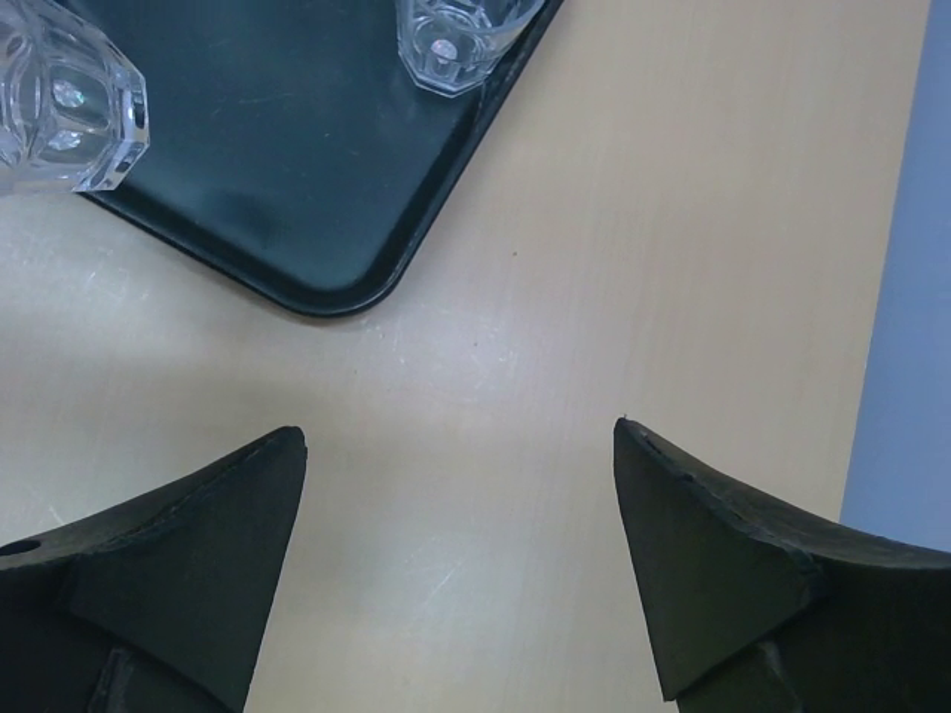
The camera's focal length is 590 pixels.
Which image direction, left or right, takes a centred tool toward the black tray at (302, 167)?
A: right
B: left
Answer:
B: left
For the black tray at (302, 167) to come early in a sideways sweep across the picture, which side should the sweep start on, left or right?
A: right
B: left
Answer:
B: left
